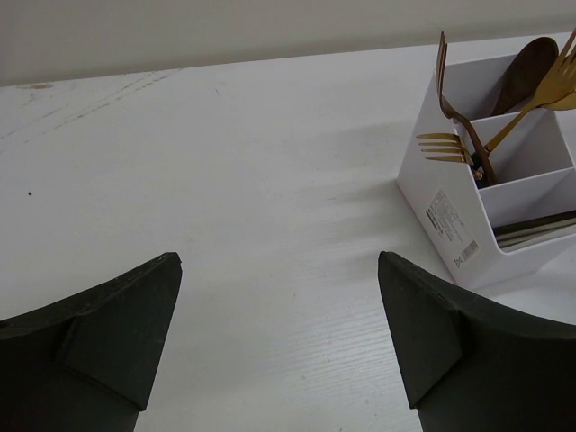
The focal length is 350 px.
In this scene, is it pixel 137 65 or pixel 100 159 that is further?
pixel 137 65

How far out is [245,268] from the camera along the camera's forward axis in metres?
0.33

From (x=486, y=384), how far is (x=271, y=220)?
0.30m

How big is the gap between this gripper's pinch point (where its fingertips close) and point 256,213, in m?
0.22

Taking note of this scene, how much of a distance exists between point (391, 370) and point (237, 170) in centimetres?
25.3

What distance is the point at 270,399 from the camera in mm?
266

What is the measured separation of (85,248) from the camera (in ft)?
1.10

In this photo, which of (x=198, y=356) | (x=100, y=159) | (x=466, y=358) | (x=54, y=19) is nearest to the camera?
(x=466, y=358)

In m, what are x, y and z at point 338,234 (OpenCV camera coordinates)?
(0.048, 0.013, 0.351)

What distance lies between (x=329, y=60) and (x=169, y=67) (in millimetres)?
235

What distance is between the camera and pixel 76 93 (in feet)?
1.53

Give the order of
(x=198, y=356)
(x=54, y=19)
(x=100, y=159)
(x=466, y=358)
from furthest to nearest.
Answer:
(x=54, y=19), (x=100, y=159), (x=198, y=356), (x=466, y=358)

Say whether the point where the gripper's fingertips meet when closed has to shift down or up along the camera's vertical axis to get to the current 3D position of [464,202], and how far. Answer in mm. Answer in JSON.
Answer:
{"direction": "up", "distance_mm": 31}

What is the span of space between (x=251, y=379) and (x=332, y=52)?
489mm

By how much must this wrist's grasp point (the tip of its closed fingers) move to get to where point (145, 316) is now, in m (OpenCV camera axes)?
(-0.041, 0.014, -0.037)

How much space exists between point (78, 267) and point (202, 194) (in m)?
0.14

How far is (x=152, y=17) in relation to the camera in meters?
0.45

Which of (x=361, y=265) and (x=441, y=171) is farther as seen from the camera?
(x=361, y=265)

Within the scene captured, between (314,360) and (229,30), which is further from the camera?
(229,30)

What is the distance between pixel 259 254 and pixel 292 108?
0.22m

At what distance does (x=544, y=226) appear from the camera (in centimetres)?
27.9

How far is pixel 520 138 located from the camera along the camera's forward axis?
313mm

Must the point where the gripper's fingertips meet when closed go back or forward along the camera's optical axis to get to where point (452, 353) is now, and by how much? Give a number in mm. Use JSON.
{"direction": "back", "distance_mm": 69}

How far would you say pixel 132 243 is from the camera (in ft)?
1.11

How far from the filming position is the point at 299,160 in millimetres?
405

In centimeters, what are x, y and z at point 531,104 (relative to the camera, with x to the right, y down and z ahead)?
(19.6, -9.4, 28.3)

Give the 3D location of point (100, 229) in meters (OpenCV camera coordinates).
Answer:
(-0.189, 0.009, 0.348)
